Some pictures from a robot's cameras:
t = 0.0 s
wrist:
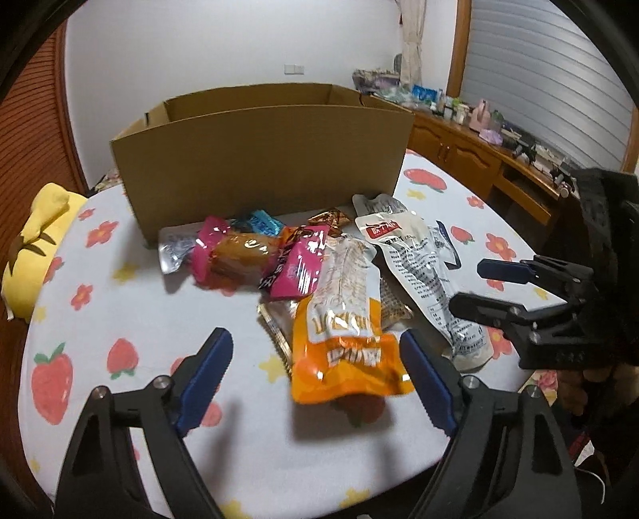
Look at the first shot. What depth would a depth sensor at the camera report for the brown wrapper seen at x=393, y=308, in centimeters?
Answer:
16.7 centimeters
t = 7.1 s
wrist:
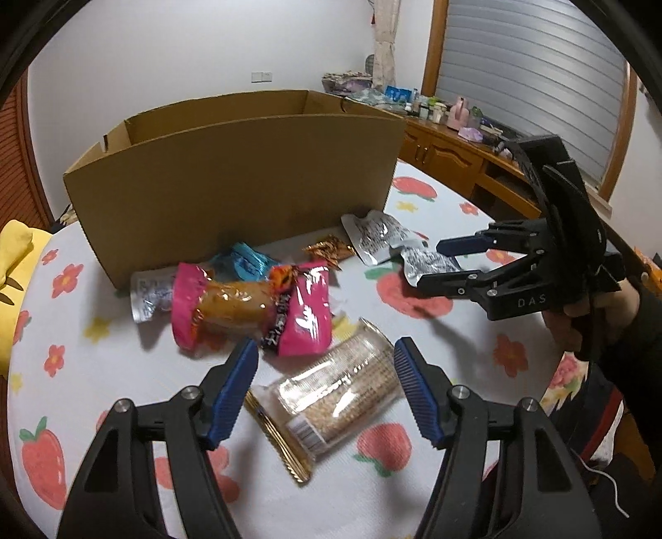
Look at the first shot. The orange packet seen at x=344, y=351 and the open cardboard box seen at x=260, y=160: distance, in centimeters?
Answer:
18.2 centimeters
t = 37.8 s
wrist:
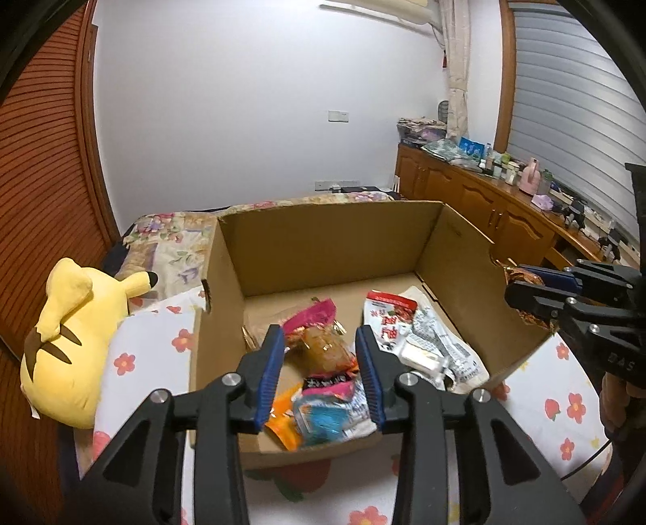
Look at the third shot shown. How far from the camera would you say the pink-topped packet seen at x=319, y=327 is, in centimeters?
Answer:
23.9 centimeters
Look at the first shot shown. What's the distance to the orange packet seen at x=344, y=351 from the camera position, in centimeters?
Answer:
11.5 centimeters
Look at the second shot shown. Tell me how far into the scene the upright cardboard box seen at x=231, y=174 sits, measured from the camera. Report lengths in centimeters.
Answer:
16.9 centimeters
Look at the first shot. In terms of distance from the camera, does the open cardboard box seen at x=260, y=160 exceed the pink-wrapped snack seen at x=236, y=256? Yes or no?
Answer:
Yes
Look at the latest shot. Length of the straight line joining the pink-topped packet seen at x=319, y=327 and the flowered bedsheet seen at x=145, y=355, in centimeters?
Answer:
22.0 centimeters
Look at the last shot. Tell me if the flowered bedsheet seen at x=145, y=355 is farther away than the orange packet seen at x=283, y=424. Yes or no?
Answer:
Yes
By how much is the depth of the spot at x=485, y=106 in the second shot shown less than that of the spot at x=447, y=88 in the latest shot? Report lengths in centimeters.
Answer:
44.8 centimeters
